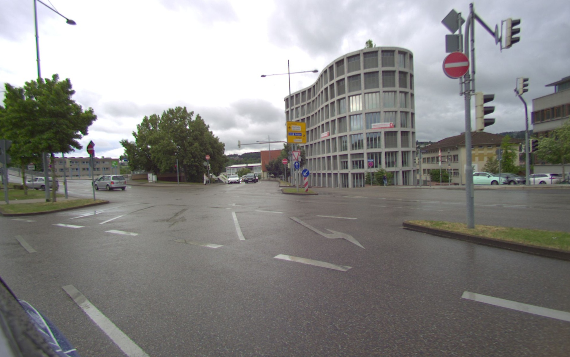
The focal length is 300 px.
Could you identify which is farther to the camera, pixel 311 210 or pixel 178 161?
pixel 178 161

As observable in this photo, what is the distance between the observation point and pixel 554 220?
857cm

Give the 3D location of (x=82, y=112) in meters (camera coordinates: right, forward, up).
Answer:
(-11.41, 17.04, 3.64)

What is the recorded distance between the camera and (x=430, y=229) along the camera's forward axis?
728 cm

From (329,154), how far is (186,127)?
29.6 metres

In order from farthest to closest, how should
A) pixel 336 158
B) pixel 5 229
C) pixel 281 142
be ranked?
pixel 336 158 → pixel 281 142 → pixel 5 229

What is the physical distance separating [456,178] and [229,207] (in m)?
73.6

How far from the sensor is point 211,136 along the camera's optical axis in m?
55.7

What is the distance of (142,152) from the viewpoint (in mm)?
50666

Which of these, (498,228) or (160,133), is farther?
(160,133)

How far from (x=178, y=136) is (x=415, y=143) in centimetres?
4454

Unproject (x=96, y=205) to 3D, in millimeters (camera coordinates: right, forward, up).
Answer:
(-10370, 16720, -1524)

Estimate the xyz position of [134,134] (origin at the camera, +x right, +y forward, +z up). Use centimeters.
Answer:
(-2518, 5120, 720)

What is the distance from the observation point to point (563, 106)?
41.5 meters

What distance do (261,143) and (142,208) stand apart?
23.3 m

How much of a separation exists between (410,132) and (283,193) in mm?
42994

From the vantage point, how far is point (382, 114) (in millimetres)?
54370

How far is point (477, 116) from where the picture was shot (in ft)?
22.4

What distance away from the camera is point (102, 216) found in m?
12.2

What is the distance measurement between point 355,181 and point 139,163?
126 feet

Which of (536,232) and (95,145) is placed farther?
(95,145)

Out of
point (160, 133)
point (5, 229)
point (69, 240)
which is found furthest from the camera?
point (160, 133)

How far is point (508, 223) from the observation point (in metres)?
8.19
